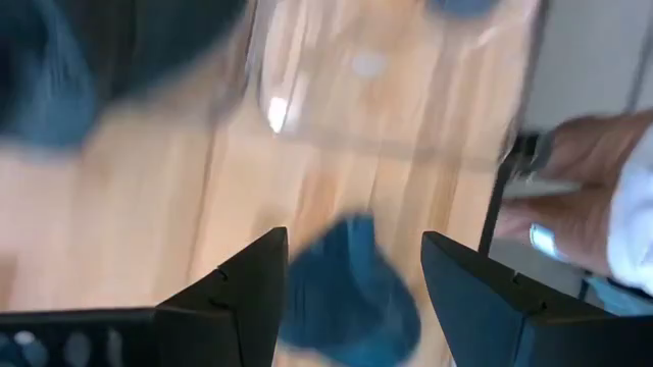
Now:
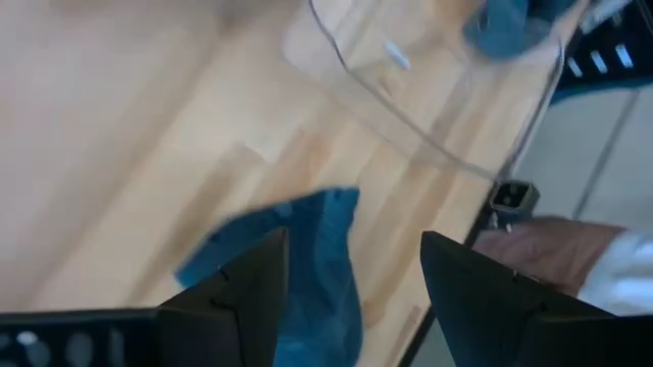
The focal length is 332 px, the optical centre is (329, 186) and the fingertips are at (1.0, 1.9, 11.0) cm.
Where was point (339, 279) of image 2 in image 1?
[381, 286]
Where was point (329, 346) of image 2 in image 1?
[390, 340]
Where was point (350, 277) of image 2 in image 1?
[392, 277]
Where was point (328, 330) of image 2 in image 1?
[385, 330]
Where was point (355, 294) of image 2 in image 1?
[401, 286]
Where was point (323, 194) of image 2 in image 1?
[345, 223]
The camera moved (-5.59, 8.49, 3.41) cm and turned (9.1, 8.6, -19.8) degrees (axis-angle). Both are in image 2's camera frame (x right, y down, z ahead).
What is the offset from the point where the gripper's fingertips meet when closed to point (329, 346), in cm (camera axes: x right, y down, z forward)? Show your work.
In image 1: (390, 340)
Lens distortion: small
With the camera's turn undone = (390, 340) rotated by (-9.1, -8.6, 19.8) degrees = (274, 412)
Disparity in y = 412 - 346 = 66 px
Pixels from centre = 412 - 186 = 226 px
Depth = (focal length * move down - pixels from centre * move ahead) / disparity = (332 * 8.49 - 226 * 3.41) / 66 = (2818.68 - 770.66) / 66 = 2048.02 / 66 = 31.0 cm
Right of the camera = (x - centre x) * depth / focal length = (329 - 329) * 31.0 / 332 = 0.0 cm
Down from the camera = (y - centre y) * depth / focal length = (346 - 186) * 31.0 / 332 = 14.9 cm
From the fingertips = (right, down, depth) - fingertips = (0.0, 14.9, 31.0) - (1.0, 1.9, 11.0) = (-1.0, 13.0, 20.0) cm
Would the fingertips close on that exact spot? no
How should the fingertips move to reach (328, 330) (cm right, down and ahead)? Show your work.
In image 1: (385, 330)
Lens distortion: small
With the camera's turn undone = (385, 330) rotated by (-9.1, -8.6, 19.8) degrees = (272, 399)
Disparity in y = 399 - 330 = 69 px
Pixels from centre = 399 - 186 = 213 px
Depth = (focal length * move down - pixels from centre * move ahead) / disparity = (332 * 8.49 - 213 * 3.41) / 69 = (2818.68 - 726.33) / 69 = 2092.35 / 69 = 30.3 cm
Right of the camera = (x - centre x) * depth / focal length = (328 - 329) * 30.3 / 332 = -0.1 cm
Down from the camera = (y - centre y) * depth / focal length = (330 - 186) * 30.3 / 332 = 13.1 cm
From the fingertips = (right, down, depth) - fingertips = (-0.1, 13.1, 30.3) - (1.0, 1.9, 11.0) = (-1.1, 11.2, 19.3) cm
Would the fingertips close on that exact spot? no
